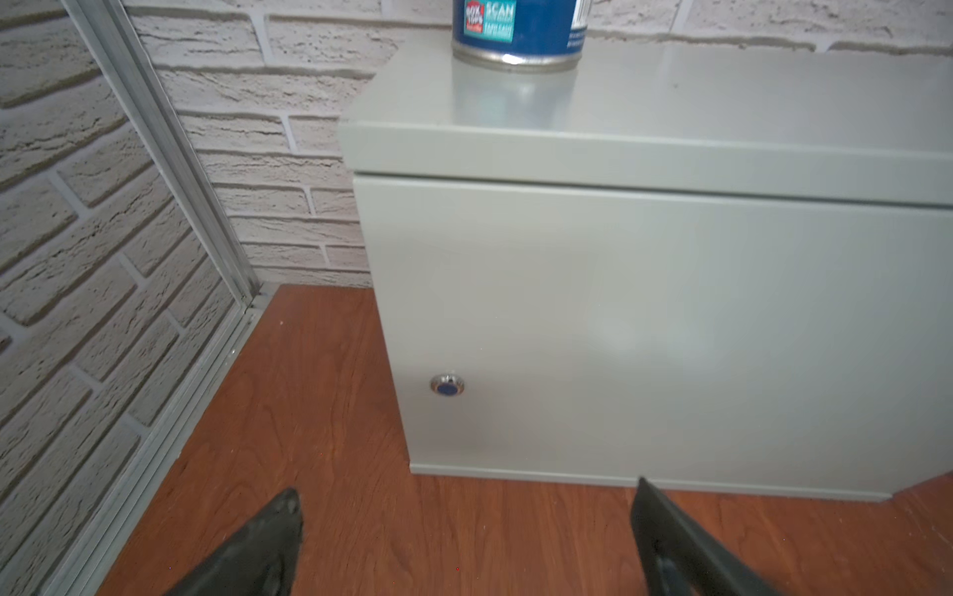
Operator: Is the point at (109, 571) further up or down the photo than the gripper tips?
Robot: Down.
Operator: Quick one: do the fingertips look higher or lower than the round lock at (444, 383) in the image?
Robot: Lower.
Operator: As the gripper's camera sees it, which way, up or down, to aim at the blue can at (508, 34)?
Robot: Up.
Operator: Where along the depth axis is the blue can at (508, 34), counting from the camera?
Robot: 185 mm.
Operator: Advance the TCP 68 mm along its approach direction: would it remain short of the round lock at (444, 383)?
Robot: Yes.
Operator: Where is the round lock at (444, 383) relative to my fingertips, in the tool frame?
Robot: 15 mm to the left / 73 mm down / 144 mm forward.
